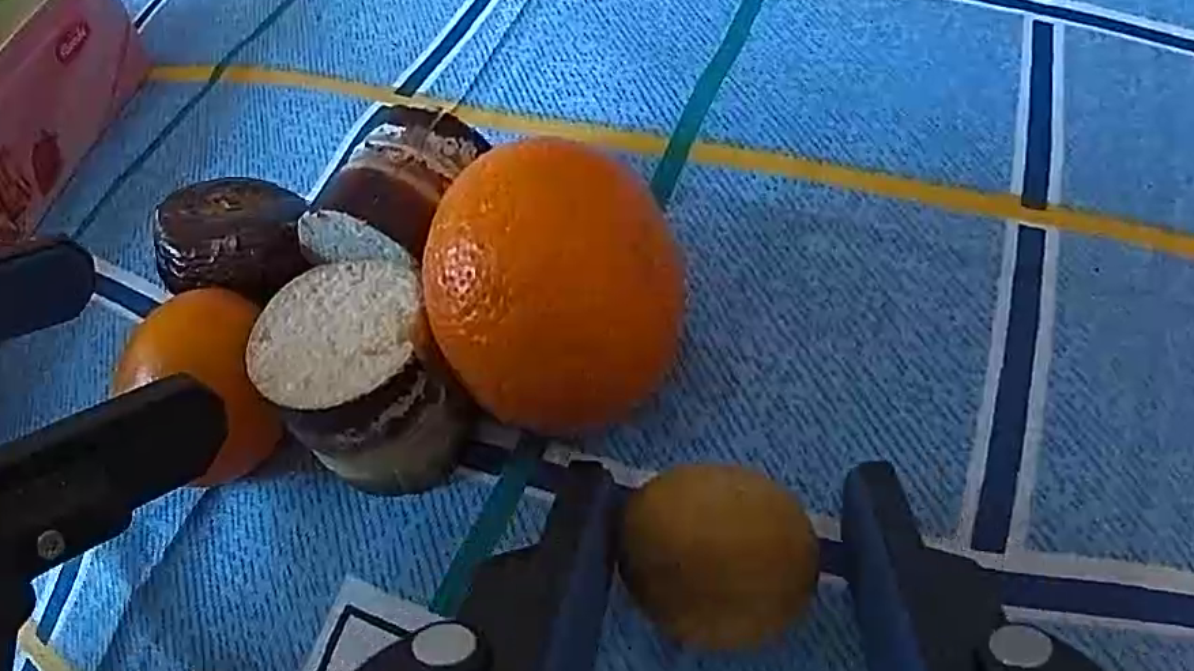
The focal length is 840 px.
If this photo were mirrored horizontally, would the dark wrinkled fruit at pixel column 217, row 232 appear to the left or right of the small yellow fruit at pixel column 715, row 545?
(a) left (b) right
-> b
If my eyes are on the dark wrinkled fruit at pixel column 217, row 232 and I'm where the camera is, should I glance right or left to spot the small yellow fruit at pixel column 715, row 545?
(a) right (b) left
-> a
